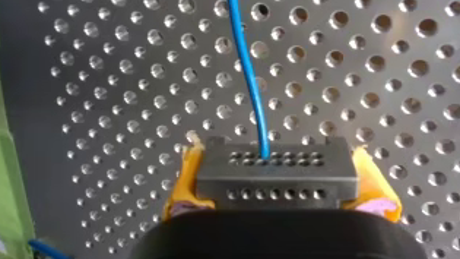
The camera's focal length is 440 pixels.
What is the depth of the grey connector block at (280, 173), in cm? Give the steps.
Real size ≈ 4.2 cm
Edges: (199, 173), (355, 173)
Size in the image = 355 − 199 = 156 px
Distance from the camera = focal length × real size / size in the image = 440 × 4.2 / 156 = 11.8 cm
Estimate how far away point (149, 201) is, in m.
0.299
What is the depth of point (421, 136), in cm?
22.8
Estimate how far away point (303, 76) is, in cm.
23.1
